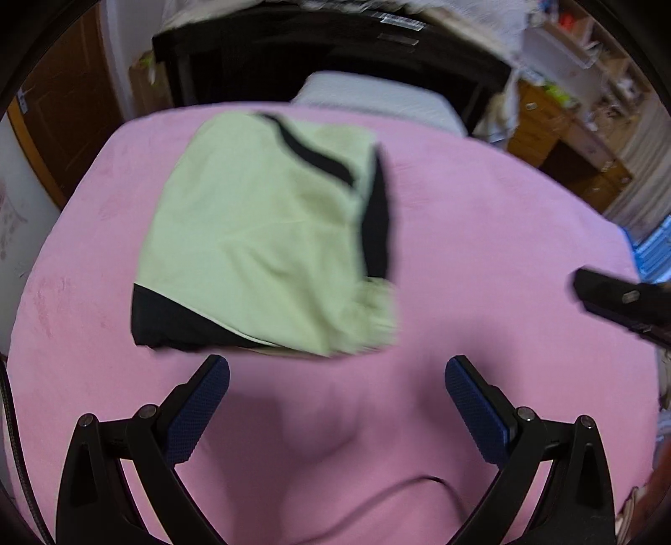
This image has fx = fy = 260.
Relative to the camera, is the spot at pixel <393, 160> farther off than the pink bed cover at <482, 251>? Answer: Yes
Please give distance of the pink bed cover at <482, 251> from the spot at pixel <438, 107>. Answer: 747 mm
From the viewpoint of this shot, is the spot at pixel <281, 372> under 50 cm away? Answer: Yes
